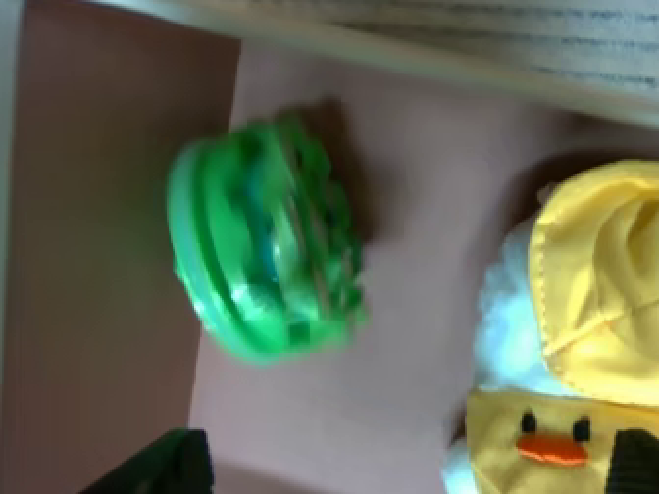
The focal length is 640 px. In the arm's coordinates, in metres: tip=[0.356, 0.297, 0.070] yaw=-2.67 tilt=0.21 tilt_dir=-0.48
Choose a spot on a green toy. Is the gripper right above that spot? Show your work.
Green toy: pixel (267, 247)
Going straight down, the gripper lands at: (435, 293)
Offset right in the image ≈ -0.029 m
Offset up in the image ≈ 0.025 m
Image right, in the arm's axes = (cos(yaw), sin(yaw)) = (cos(-2.67), sin(-2.67)) = (-0.891, -0.454)
Image up, in the arm's axes = (-sin(yaw), cos(yaw)) = (0.454, -0.891)
Move = offset right × image right + offset up × image up = -0.029 × (-0.891, -0.454) + 0.025 × (0.454, -0.891) = (0.037, -0.009) m
Target = tip + move = (0.356, 0.297) + (0.037, -0.009) = (0.393, 0.288) m
Distance to move = √(0.037² + (-0.009)²) = 0.038 m
Lined up (within 0.02 m)? 0.038 ≥ 0.02, so no
